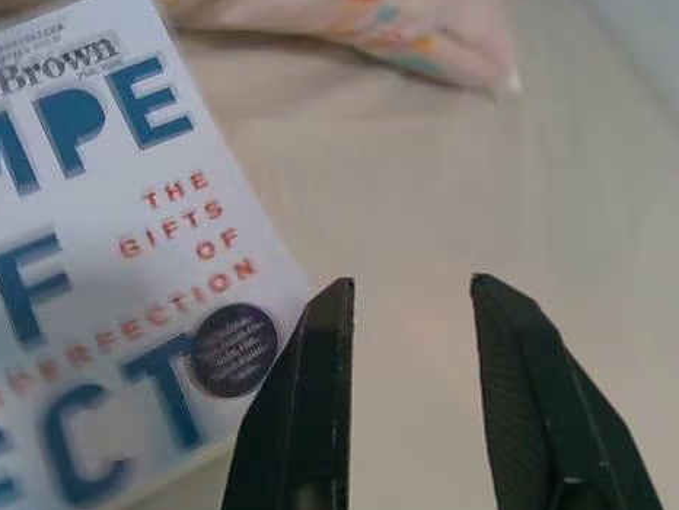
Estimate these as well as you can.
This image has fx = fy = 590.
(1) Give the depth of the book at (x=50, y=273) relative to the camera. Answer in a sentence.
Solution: The camera is separated from the book at (x=50, y=273) by 21.7 centimetres.
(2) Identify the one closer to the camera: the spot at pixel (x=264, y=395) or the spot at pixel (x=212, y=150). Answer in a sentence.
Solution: Of the spot at pixel (x=264, y=395) and the spot at pixel (x=212, y=150), nearest the camera position is the spot at pixel (x=264, y=395).
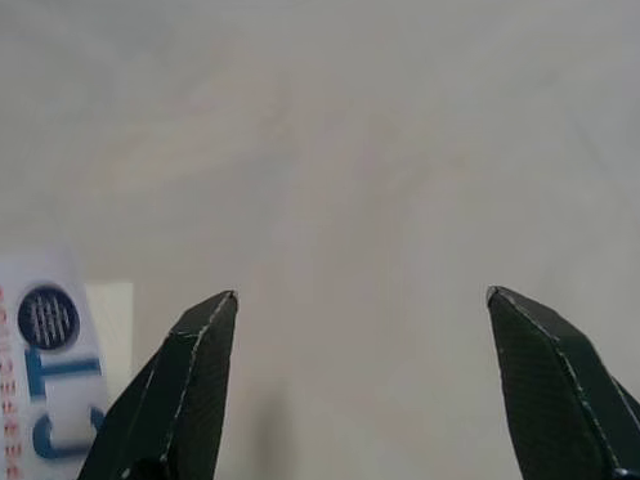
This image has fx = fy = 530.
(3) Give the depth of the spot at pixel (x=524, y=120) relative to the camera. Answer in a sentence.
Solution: The camera is separated from the spot at pixel (x=524, y=120) by 43.7 centimetres.
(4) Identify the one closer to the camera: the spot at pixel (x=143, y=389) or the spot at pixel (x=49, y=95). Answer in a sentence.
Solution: Of the spot at pixel (x=143, y=389) and the spot at pixel (x=49, y=95), nearest the camera position is the spot at pixel (x=143, y=389).
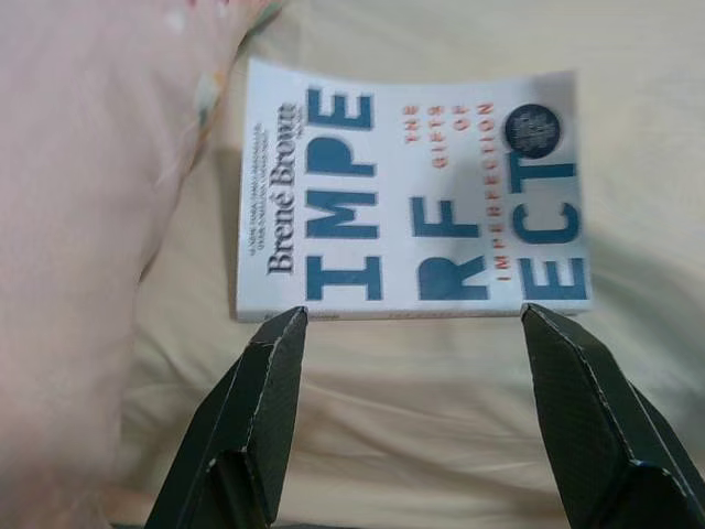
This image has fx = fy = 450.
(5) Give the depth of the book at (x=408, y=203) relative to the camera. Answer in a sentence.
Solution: The camera is separated from the book at (x=408, y=203) by 24.7 centimetres.
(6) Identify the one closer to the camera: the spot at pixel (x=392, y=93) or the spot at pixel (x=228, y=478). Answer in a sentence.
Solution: Of the spot at pixel (x=392, y=93) and the spot at pixel (x=228, y=478), nearest the camera position is the spot at pixel (x=228, y=478).
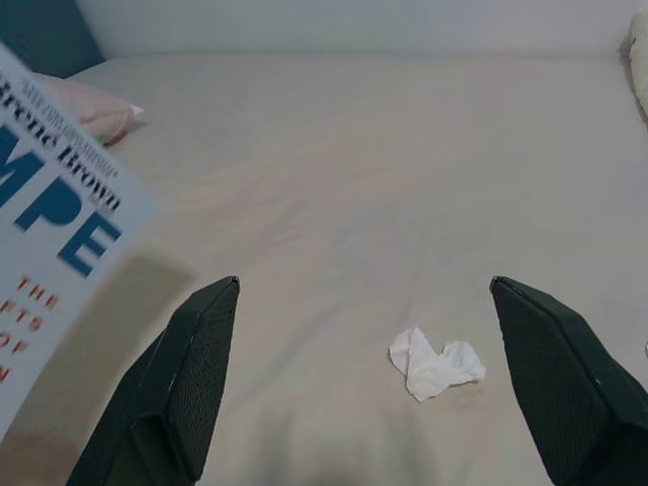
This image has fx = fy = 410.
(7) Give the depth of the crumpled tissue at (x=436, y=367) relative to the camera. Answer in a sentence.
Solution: The camera is separated from the crumpled tissue at (x=436, y=367) by 30.4 centimetres.
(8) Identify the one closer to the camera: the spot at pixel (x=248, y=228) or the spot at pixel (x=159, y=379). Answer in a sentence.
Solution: Of the spot at pixel (x=248, y=228) and the spot at pixel (x=159, y=379), nearest the camera position is the spot at pixel (x=159, y=379).
